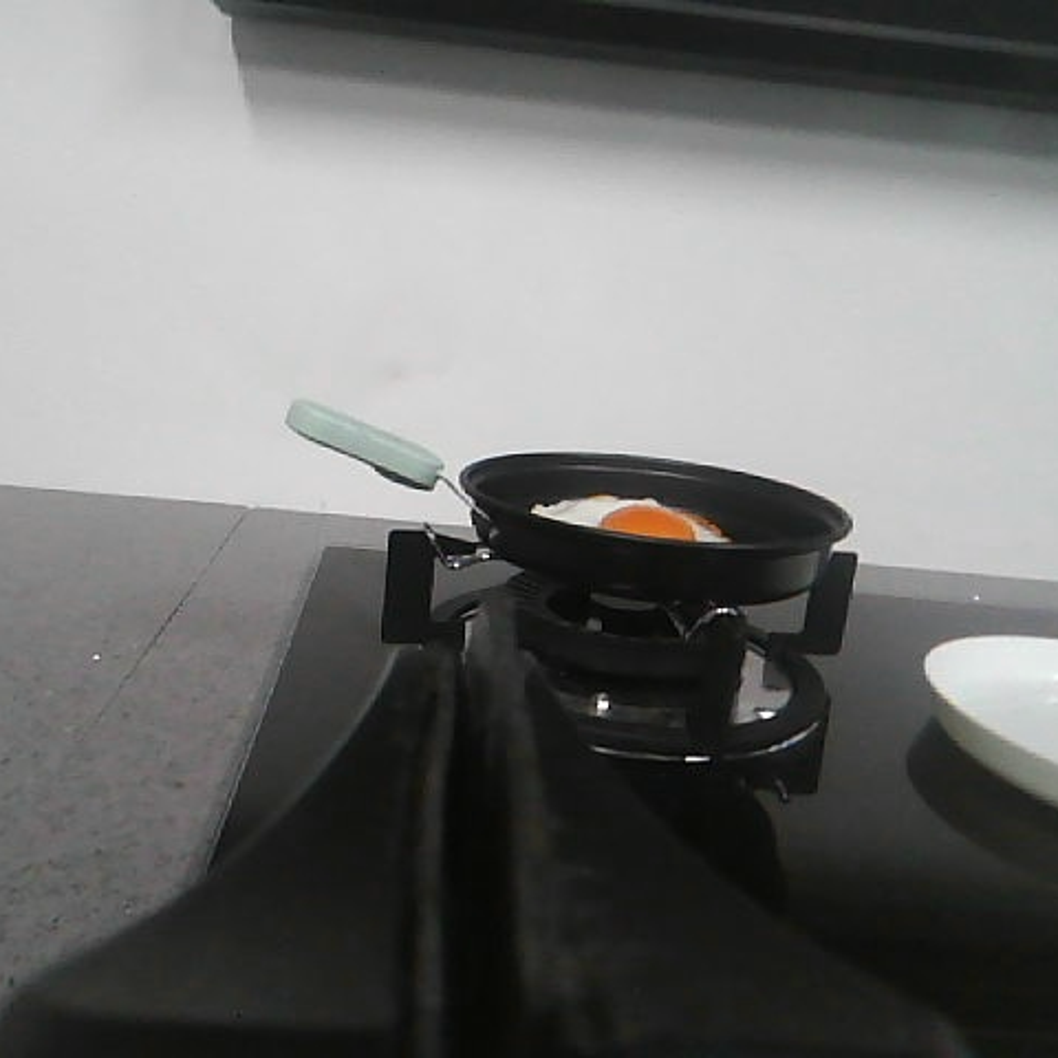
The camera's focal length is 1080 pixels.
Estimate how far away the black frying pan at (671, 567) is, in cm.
41.6
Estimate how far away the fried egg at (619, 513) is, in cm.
48.2
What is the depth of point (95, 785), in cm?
35.9
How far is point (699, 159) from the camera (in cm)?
70.7
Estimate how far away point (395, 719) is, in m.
0.106
